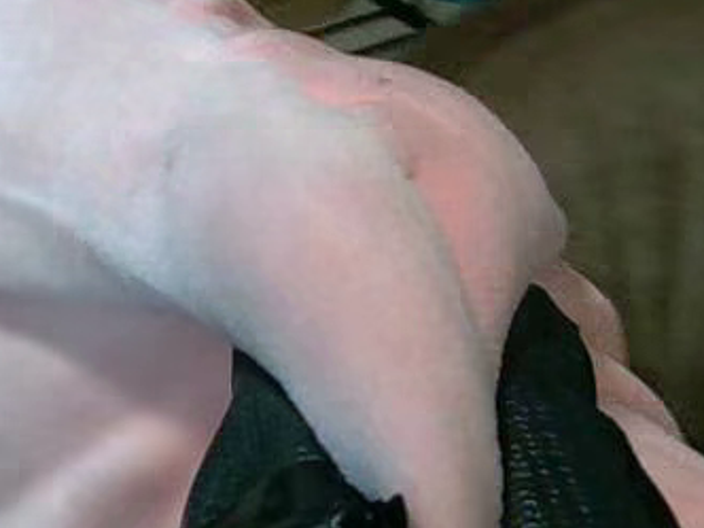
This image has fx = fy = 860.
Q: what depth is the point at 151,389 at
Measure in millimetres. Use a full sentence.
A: The estimated depth of the point at 151,389 from the camera is 110 mm.
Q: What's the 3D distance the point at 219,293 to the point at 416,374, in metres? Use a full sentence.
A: Taking depth into account, the point at 219,293 and the point at 416,374 are 0.019 m apart.
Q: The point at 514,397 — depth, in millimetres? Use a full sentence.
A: From the viewpoint of this photo, the point at 514,397 is 66 mm away.
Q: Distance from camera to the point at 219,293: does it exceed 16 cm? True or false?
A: False.
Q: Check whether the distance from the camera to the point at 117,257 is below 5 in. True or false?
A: True.
